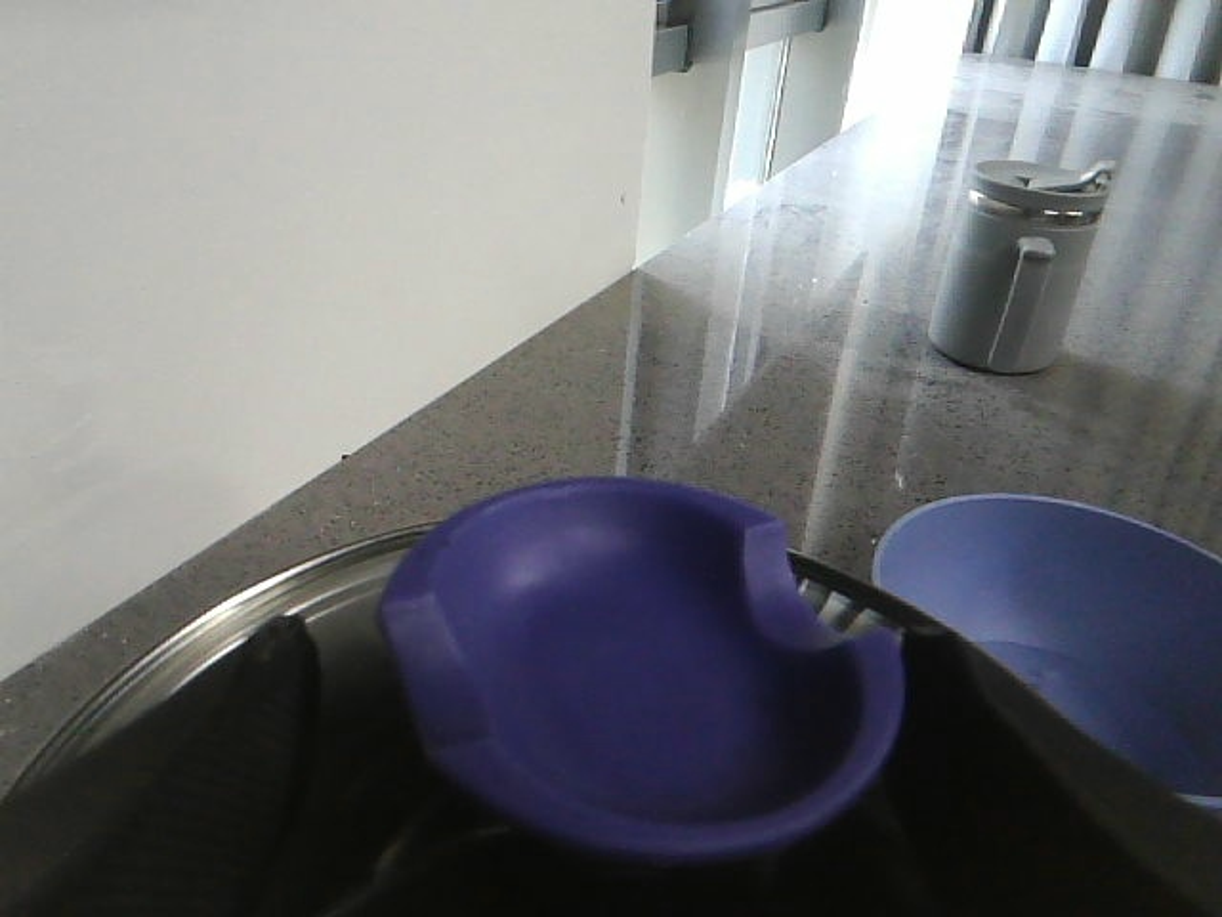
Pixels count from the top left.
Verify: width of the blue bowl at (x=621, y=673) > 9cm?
no
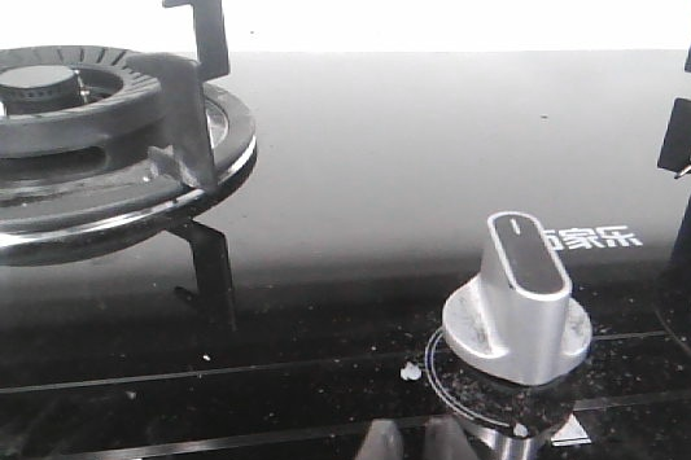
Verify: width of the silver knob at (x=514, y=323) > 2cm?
yes
